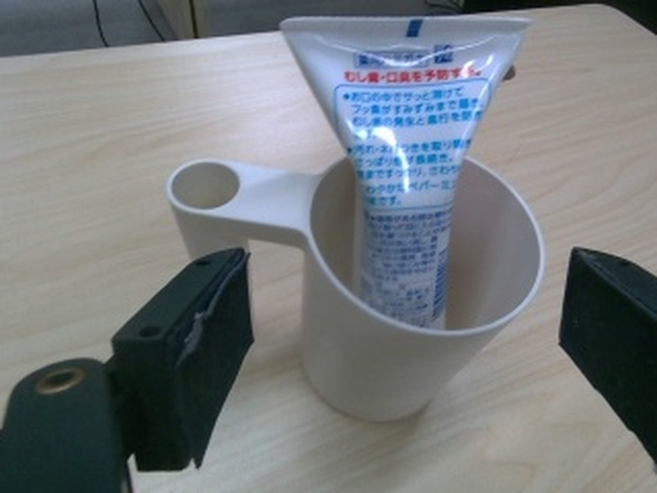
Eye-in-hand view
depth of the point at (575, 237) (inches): 11
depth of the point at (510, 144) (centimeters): 32
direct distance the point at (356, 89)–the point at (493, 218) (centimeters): 8
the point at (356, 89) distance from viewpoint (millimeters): 113
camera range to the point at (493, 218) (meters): 0.16
